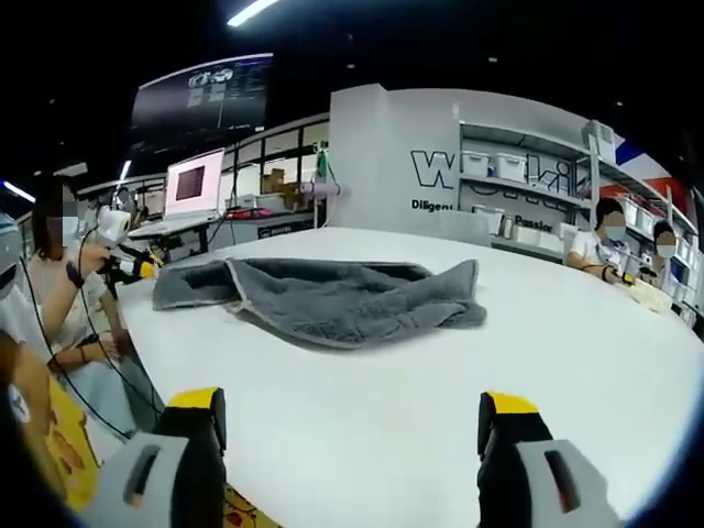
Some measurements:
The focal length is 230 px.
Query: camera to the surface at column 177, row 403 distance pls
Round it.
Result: Around 3 in
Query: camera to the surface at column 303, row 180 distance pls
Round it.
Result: Around 148 in
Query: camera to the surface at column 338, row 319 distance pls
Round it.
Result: Around 11 in
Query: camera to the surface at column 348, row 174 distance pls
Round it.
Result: Around 109 in
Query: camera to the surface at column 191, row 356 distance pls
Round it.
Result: Around 9 in
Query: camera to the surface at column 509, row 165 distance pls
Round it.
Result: Around 59 in
